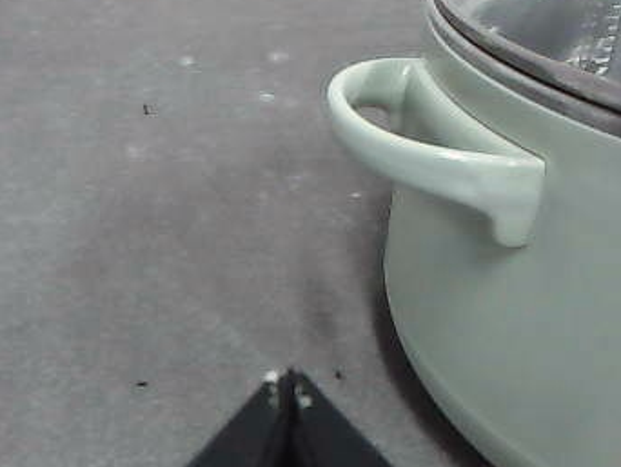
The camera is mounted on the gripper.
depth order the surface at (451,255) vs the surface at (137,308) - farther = surface at (137,308)
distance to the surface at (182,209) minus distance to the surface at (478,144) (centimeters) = 19.4
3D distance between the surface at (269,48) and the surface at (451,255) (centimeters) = 38.1
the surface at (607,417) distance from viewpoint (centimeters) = 20.6
